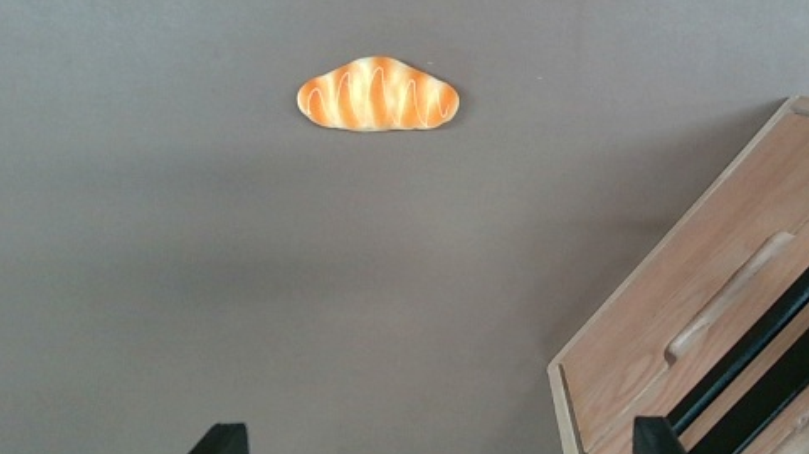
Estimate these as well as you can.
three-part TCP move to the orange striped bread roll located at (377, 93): 7.6 cm to the left / 6.9 cm up / 39.8 cm forward
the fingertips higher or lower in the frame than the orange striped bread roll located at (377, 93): lower
